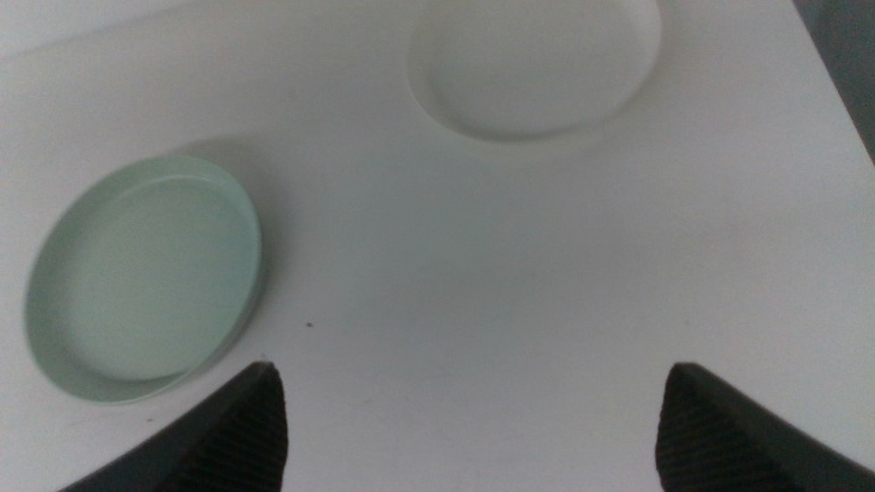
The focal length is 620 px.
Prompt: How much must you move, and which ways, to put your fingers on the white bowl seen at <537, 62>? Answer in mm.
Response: 67 mm to the right; 39 mm up; 382 mm forward.

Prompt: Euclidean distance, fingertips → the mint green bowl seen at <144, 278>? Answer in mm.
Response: About 417 mm.

